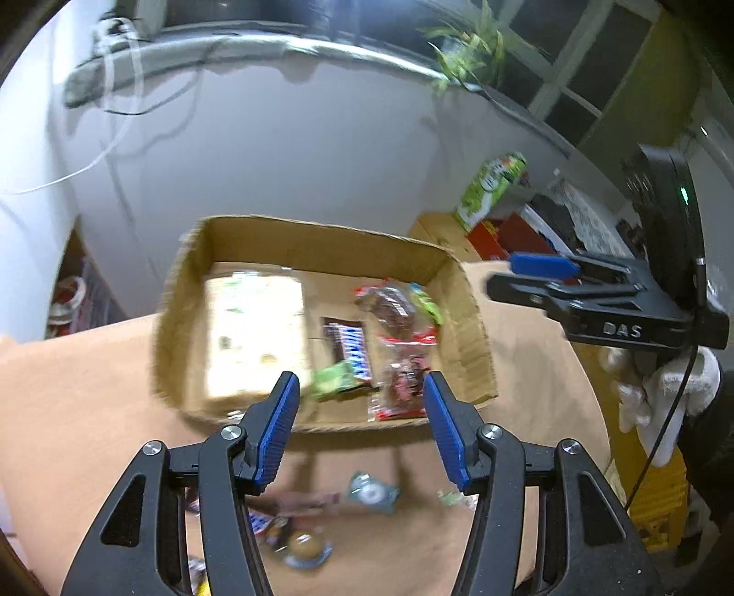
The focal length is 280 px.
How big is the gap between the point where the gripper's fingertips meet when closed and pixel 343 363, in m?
0.097

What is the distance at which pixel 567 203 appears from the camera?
0.926 meters

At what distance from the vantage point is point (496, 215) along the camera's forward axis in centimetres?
81.7

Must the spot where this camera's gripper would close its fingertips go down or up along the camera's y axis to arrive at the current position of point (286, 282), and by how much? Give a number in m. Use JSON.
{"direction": "up", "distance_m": 0.053}

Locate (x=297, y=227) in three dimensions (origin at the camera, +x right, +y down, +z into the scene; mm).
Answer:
(-58, -71, 245)

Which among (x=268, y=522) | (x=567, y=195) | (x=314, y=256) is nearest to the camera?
(x=268, y=522)

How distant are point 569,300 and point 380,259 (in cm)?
19.6

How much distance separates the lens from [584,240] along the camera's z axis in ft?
2.942

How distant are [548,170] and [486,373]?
1.086 meters

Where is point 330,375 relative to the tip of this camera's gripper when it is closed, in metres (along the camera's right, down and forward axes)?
(-0.024, 0.021, 0.089)

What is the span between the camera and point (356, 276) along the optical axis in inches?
11.93

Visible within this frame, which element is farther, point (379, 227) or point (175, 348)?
point (379, 227)

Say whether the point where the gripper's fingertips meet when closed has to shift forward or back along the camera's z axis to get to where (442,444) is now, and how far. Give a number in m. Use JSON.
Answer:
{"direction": "back", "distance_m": 0.045}

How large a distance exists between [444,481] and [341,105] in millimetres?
629

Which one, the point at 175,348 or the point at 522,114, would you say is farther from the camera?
the point at 522,114

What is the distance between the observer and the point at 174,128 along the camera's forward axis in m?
0.358

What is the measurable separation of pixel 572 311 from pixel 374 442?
0.602 ft

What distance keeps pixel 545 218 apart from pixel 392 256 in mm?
844

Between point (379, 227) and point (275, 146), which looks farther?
point (379, 227)

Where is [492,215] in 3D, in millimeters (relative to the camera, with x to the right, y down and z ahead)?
(427, -292, 814)

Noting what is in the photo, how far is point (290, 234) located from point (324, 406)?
15.5 centimetres

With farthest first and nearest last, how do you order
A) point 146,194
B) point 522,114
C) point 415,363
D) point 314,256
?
1. point 522,114
2. point 146,194
3. point 314,256
4. point 415,363

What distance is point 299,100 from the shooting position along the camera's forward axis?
0.425 metres

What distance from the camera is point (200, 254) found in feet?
0.710

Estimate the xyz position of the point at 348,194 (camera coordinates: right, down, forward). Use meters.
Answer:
(-0.034, -0.287, 0.693)

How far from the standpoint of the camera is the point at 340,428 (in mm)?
159

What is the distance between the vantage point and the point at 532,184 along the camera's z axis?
796 millimetres
